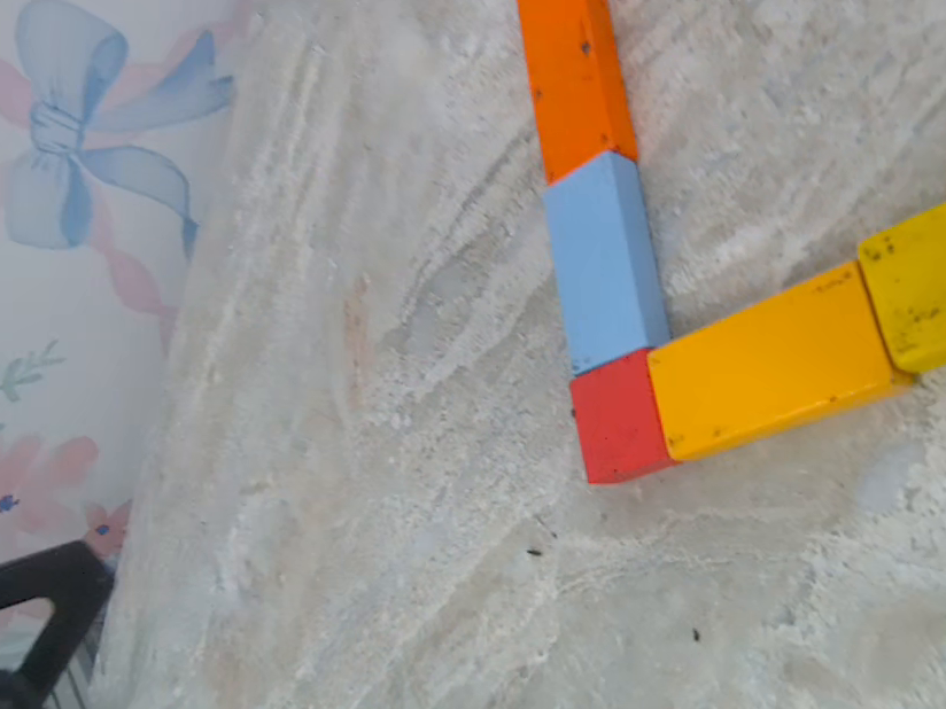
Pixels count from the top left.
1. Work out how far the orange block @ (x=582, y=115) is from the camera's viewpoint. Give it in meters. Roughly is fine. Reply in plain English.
The distance from the camera to the orange block @ (x=582, y=115) is 0.25 meters.
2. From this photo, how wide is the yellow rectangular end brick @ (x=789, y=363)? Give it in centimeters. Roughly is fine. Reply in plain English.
The width across the yellow rectangular end brick @ (x=789, y=363) works out to 3 centimeters.
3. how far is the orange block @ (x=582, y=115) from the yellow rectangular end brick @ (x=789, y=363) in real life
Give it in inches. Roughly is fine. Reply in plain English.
As the crow flies, the yellow rectangular end brick @ (x=789, y=363) to the orange block @ (x=582, y=115) is 4 inches.
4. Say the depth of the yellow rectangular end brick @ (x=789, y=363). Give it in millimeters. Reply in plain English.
The yellow rectangular end brick @ (x=789, y=363) has a depth from the camera of 188 millimeters.
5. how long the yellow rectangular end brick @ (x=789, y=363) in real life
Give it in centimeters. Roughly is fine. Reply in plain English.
The span of the yellow rectangular end brick @ (x=789, y=363) along its longest direction is 6 centimeters.
